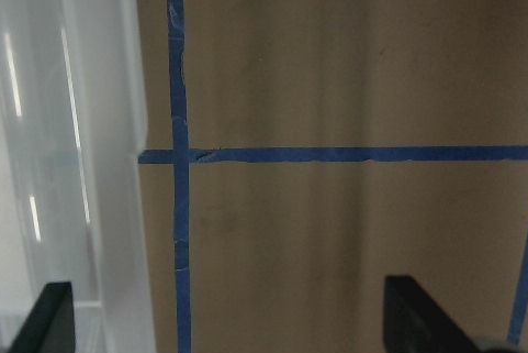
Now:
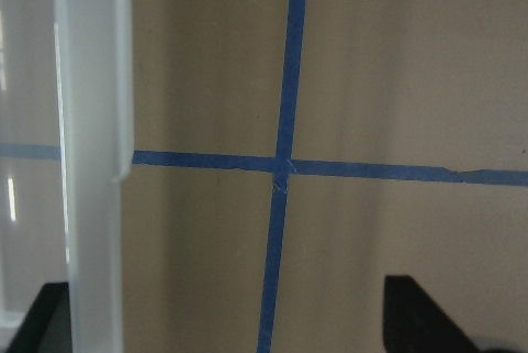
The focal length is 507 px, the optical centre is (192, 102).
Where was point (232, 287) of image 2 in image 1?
[487, 278]
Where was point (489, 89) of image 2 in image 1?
out of view
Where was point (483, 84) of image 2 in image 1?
out of view
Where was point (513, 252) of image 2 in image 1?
out of view
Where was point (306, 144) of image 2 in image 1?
out of view
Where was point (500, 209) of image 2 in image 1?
out of view
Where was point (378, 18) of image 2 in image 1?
out of view
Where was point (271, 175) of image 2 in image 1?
out of view
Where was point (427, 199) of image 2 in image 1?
out of view
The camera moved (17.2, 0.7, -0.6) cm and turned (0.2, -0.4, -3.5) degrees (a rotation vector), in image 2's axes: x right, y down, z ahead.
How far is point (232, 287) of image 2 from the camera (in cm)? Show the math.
In image 1: (487, 278)
Lens distortion: small
Without the rotation = (487, 278) rotated by (-0.2, 0.4, 3.5) degrees = (481, 299)
Disparity in x = 481 − 232 = 249 px
Pixels from centre = 481 − 192 = 289 px
Depth = (focal length × move right − pixels from centre × move ahead) ÷ disparity = (507 × 17.2 − 289 × (-0.6)) ÷ 249 = (8720.4 − (-173.4)) ÷ 249 = 8893.8 ÷ 249 = 35.7 cm
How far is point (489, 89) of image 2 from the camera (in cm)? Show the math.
In image 1: out of view, so can't triangulate
Estimated depth ≈ 30.9 cm
